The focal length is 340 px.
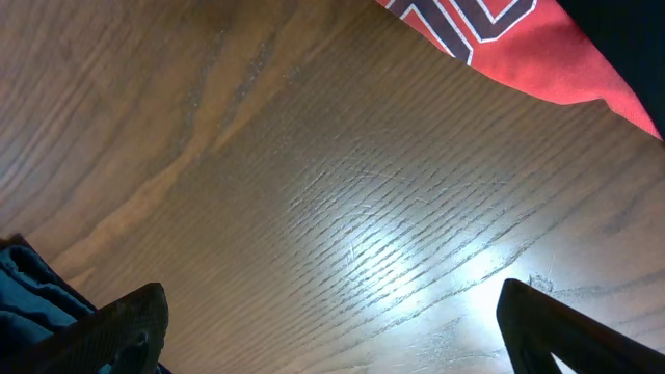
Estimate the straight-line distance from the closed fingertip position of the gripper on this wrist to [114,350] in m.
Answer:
0.053

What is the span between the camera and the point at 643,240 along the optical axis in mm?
183

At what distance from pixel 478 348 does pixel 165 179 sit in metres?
0.232

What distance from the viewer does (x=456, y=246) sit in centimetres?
20.1

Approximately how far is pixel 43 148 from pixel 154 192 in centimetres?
8.0

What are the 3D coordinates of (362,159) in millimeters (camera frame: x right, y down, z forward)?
(19, -15, 192)

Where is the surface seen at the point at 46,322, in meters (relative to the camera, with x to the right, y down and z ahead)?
(-0.232, 0.112, 0.274)

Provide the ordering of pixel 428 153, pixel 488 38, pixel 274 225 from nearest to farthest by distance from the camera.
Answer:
pixel 488 38, pixel 428 153, pixel 274 225

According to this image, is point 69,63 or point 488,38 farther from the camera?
point 69,63

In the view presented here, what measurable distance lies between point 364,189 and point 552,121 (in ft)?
0.340

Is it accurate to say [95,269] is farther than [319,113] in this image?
Yes

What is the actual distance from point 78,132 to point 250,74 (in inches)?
4.84

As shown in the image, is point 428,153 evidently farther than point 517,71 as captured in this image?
Yes

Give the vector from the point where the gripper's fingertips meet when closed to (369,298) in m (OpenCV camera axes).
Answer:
(0.026, 0.039, 0.127)

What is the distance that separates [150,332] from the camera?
3.56 inches

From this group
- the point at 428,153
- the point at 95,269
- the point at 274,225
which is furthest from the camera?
the point at 95,269

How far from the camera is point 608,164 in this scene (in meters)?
0.174

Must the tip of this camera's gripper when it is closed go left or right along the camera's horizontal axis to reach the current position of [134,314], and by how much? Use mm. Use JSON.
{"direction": "left", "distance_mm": 49}

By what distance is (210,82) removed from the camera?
190 mm

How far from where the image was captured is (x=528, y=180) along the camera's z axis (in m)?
0.182

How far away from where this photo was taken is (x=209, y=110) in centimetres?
19.6

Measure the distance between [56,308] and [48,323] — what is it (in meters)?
0.023

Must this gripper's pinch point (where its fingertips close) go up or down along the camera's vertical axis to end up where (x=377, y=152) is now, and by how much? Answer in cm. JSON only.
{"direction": "up", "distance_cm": 5.4}

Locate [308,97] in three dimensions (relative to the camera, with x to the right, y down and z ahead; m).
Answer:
(-0.012, -0.049, 0.185)

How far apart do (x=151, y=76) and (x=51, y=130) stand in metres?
0.084

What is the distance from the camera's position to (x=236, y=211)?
0.705ft

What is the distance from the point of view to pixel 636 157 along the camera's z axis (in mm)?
171
